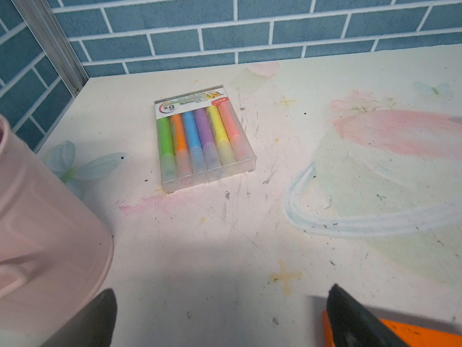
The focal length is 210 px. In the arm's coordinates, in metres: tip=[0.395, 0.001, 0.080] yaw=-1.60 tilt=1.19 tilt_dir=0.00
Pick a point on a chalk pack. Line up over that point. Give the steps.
Chalk pack: at (203, 140)
Where the gripper would land: (229, 319)
Error right in the picture ≈ -0.026 m
Error up in the picture ≈ 0.161 m
Picture right, in the arm's axes = (cos(yaw), sin(yaw)) = (cos(-1.60), sin(-1.60)) = (-0.029, -1.000)
Picture up, in the arm's axes = (-sin(yaw), cos(yaw)) = (1.000, -0.029)
Move = error right × picture right + error up × picture up = -0.026 × (-0.029, -1.000) + 0.161 × (1.000, -0.029) = (0.162, 0.021) m
Goal = tip + move = (0.395, 0.001) + (0.162, 0.021) = (0.557, 0.022) m
Distance to move = √(0.162² + 0.021²) = 0.163 m
Lined up already (within 0.02 m)? 0.163 ≥ 0.02, so no
